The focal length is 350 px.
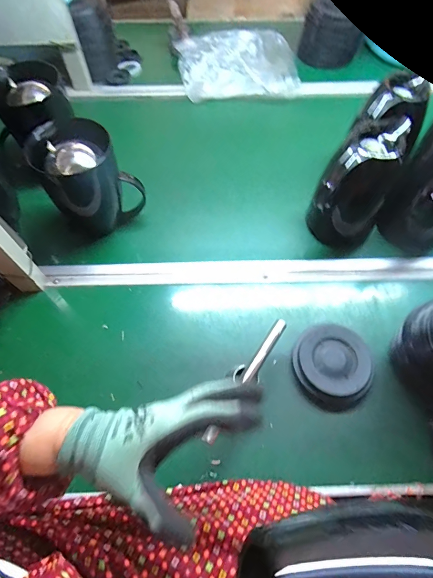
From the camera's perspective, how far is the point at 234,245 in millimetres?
695

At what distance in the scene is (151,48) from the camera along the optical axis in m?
1.128

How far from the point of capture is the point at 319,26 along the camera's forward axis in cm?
88.5

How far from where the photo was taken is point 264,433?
0.508m

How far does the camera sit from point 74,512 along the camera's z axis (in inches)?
15.42

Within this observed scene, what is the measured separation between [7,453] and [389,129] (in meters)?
0.641

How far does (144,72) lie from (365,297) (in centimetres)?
102.3

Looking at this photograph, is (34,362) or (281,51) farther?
(281,51)

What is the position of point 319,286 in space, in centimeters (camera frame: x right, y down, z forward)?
(19.2, -0.4, 64.0)

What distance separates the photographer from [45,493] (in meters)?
0.317

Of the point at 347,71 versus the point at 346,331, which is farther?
the point at 347,71

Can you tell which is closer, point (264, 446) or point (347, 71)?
point (264, 446)

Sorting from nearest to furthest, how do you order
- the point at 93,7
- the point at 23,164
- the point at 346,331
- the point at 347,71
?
the point at 346,331, the point at 23,164, the point at 93,7, the point at 347,71

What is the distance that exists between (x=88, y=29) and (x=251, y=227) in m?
0.644

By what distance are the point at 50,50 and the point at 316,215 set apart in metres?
0.765

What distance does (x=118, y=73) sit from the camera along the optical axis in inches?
36.93

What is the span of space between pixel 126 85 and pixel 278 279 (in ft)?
2.155

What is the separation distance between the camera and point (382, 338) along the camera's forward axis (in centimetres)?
58.1

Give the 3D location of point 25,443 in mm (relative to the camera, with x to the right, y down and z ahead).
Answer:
(-166, 134, 299)

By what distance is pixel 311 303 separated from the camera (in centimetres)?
62.8

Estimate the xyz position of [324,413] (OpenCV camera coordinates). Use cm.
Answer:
(16.3, 18.7, 51.9)

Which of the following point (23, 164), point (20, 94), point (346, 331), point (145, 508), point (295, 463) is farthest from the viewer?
point (23, 164)

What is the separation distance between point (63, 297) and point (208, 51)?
2.335 ft
